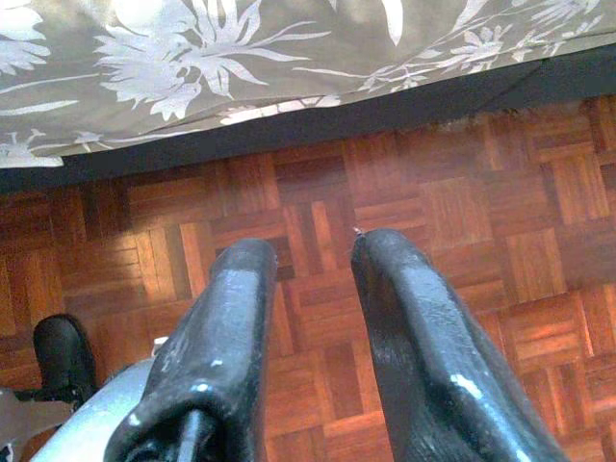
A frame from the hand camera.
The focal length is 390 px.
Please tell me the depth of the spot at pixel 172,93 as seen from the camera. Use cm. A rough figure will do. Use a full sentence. The distance from the camera to the spot at pixel 172,93 is 40 cm.
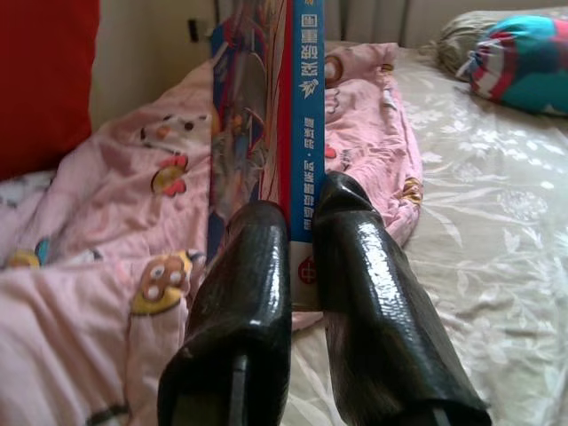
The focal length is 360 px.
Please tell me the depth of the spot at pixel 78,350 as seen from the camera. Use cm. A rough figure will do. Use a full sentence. The distance from the camera to the spot at pixel 78,350 is 29 cm.
